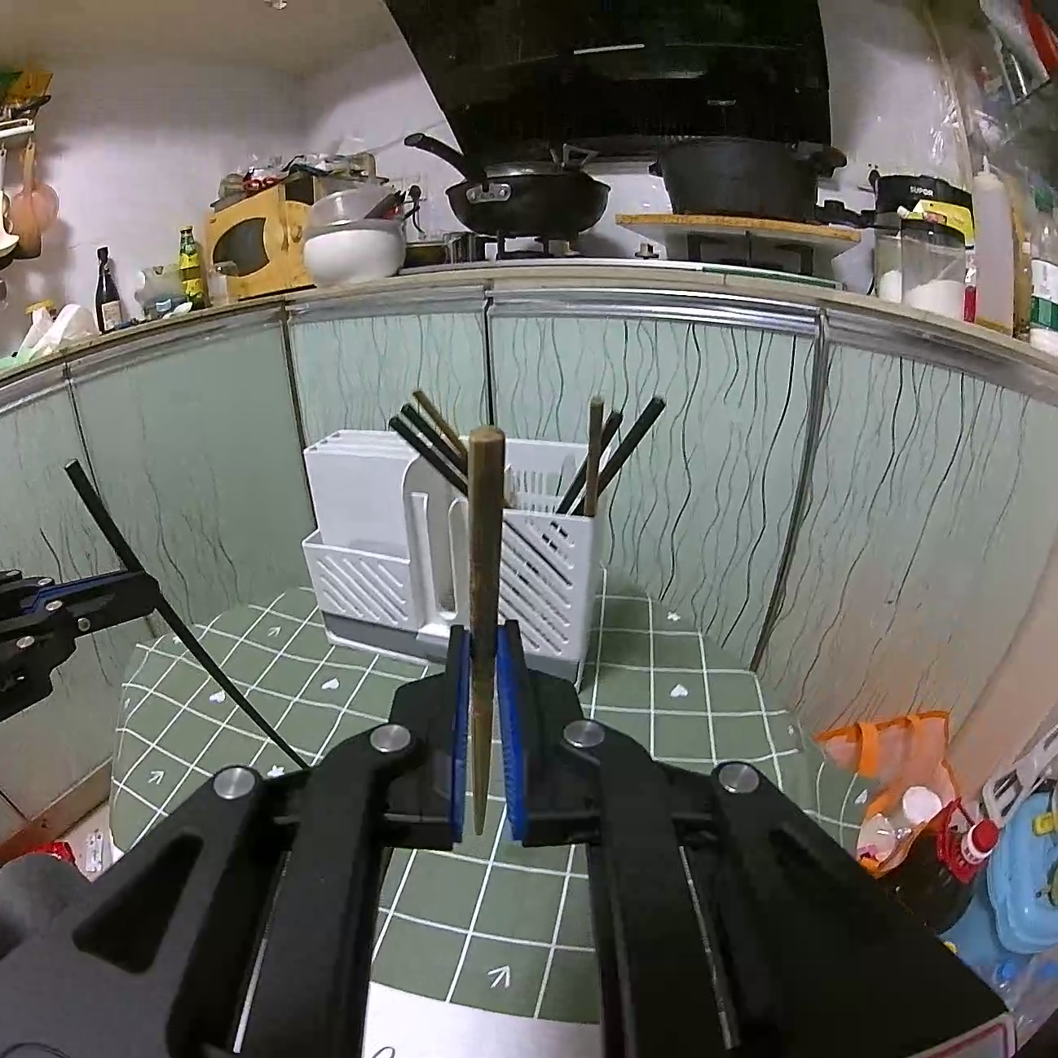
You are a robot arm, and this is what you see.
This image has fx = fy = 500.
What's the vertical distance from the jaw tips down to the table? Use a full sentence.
The tool tip's height over the table is 217mm.

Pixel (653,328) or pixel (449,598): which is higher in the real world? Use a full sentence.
The one that's higher is pixel (653,328).

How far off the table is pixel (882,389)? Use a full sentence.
Relative to the table, the height of pixel (882,389) is 226mm.

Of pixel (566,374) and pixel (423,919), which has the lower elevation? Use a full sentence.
Of pixel (566,374) and pixel (423,919), pixel (423,919) is lower.

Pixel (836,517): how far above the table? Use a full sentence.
Measured up from the table, pixel (836,517) is at 58mm.

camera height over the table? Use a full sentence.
The camera is 309mm above the table.

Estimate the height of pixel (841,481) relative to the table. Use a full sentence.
Relative to the table, the height of pixel (841,481) is 105mm.

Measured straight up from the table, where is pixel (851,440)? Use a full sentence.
Measured up from the table, pixel (851,440) is at 158mm.

